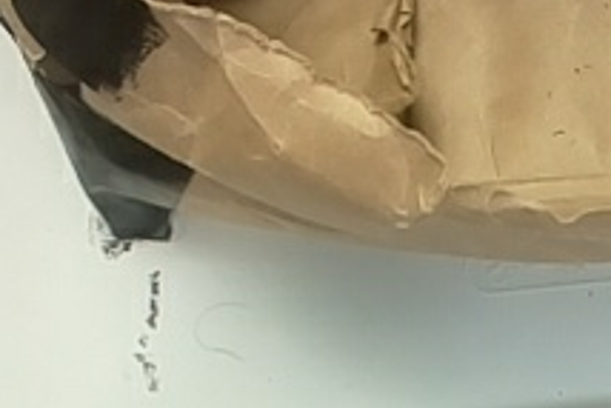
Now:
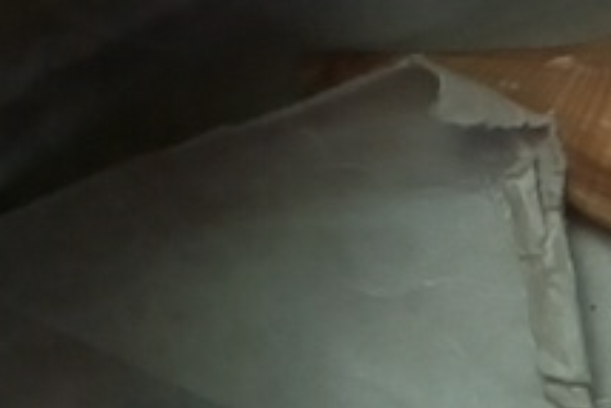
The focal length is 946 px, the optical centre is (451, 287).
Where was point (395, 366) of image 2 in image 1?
out of view
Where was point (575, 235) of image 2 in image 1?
out of view
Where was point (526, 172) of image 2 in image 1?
out of view
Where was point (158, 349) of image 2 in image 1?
out of view
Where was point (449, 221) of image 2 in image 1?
out of view
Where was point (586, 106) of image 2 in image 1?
out of view
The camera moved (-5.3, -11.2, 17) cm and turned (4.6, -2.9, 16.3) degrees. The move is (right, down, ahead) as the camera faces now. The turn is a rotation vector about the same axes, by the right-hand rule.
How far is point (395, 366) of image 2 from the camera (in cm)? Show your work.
Match in image 1: out of view, so can't triangulate
Estimated depth ≈ 13.2 cm
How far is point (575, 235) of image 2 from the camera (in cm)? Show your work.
Match in image 1: out of view, so can't triangulate
Estimated depth ≈ 13.2 cm
